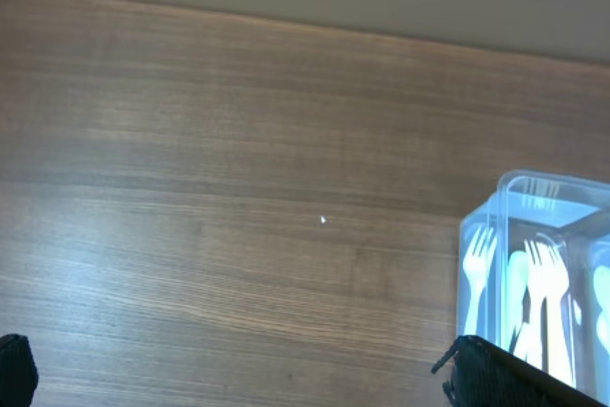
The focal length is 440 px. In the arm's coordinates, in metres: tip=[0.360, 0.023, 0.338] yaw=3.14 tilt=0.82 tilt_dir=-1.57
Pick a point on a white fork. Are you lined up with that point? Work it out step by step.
White fork: pixel (482, 245)
Spot straight below the gripper: (245, 364)
Offset right in the picture ≈ 0.250 m
Offset up in the picture ≈ 0.120 m
Picture right, in the arm's axes = (cos(yaw), sin(yaw)) = (cos(3.14), sin(3.14)) = (-1.000, 0.002)
Picture up, in the arm's axes = (-sin(yaw), cos(yaw)) = (-0.002, -1.000)
Move = offset right × picture right + offset up × picture up = 0.250 × (-1.000, 0.002) + 0.120 × (-0.002, -1.000) = (-0.250, -0.119) m
New position = tip + move = (0.360, 0.023) + (-0.250, -0.119) = (0.110, -0.096) m
Distance to move = √((-0.250)² + (-0.119)²) = 0.277 m
Lined up (within 0.02 m)? 0.277 ≥ 0.02, so no
